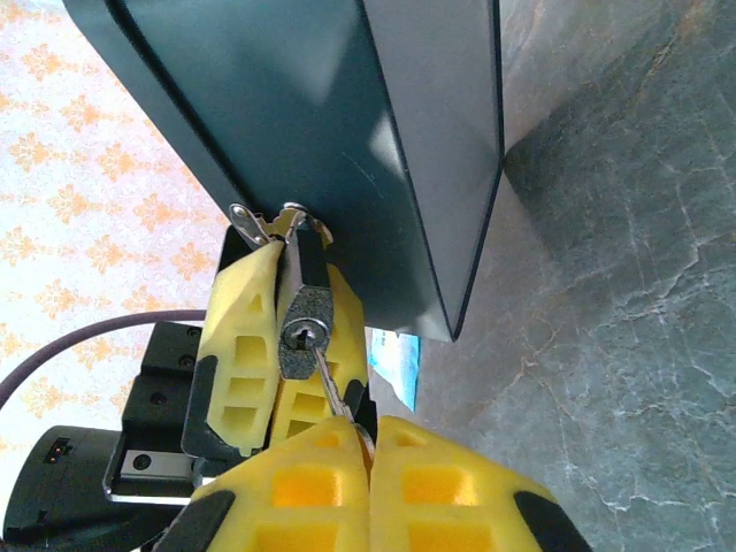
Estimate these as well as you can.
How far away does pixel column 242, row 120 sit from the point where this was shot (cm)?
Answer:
12.3cm.
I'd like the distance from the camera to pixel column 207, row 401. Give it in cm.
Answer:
13.6cm.
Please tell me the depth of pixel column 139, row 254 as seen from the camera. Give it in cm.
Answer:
67.8cm.
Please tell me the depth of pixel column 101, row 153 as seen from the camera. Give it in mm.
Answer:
683mm.
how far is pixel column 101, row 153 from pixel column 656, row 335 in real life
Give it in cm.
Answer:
76.8cm.
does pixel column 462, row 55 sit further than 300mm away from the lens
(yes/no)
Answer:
No.
